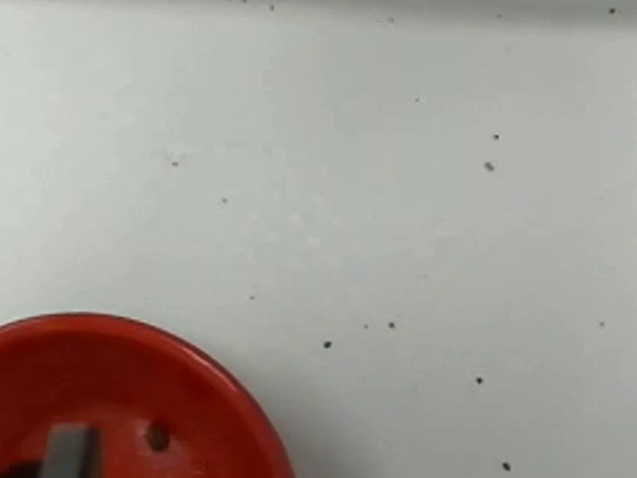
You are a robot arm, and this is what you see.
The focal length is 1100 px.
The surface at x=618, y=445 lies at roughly 43.1 centimeters from the camera.
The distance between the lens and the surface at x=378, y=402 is 43.6 centimeters.
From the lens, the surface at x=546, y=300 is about 43.5 centimeters away.
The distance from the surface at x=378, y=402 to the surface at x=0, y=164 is 18.3 centimeters.
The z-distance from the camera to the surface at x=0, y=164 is 44.8 centimeters.
